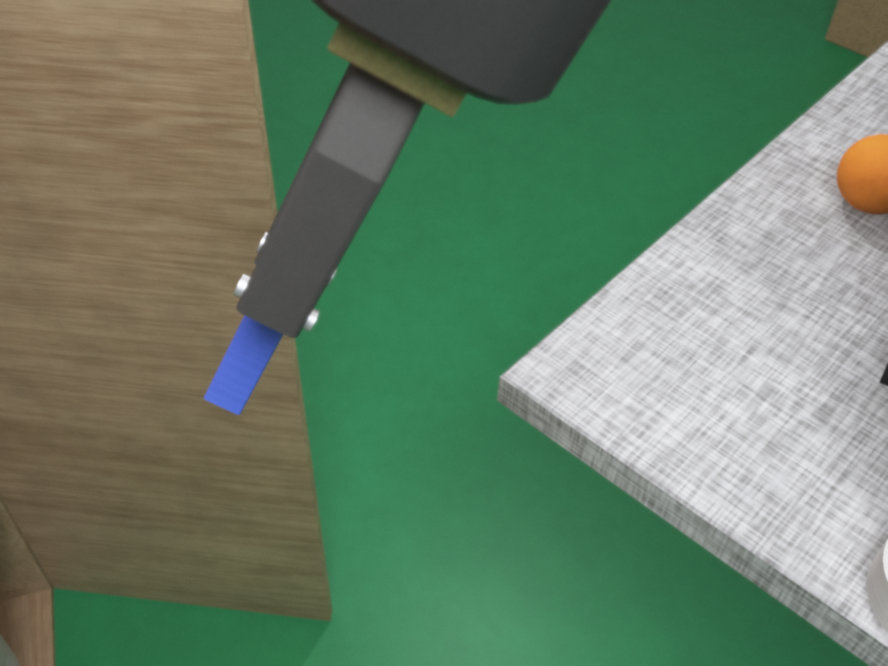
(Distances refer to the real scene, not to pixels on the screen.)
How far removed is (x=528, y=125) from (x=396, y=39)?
191.4 centimetres

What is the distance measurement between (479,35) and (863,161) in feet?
2.258

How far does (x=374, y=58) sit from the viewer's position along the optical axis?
150 mm

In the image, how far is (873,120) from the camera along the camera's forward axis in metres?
0.865

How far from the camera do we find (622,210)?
1.833 metres

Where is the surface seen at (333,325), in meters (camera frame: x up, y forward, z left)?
(0.012, 1.619, 0.184)

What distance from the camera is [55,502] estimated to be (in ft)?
3.672

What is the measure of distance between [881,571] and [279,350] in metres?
0.526

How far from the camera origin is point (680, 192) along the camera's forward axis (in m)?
1.871

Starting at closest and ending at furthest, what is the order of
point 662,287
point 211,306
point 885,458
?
point 885,458 < point 662,287 < point 211,306

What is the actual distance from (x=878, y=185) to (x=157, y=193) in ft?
1.811

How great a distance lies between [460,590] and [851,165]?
78.2cm

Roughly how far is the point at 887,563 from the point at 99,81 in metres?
0.587

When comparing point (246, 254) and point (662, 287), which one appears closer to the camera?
point (662, 287)

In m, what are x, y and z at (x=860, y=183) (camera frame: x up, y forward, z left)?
(0.115, 0.747, -0.320)

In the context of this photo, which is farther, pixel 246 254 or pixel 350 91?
pixel 246 254

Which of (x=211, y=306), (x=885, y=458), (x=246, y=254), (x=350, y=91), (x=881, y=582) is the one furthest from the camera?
(x=211, y=306)

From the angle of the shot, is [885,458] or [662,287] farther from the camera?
[662,287]

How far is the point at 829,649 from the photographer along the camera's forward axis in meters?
1.256

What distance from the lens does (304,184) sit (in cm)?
16.3

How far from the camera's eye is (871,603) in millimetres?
545

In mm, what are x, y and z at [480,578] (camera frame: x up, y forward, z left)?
(-332, 1313, -50)

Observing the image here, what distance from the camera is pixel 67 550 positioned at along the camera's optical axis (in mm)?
1203
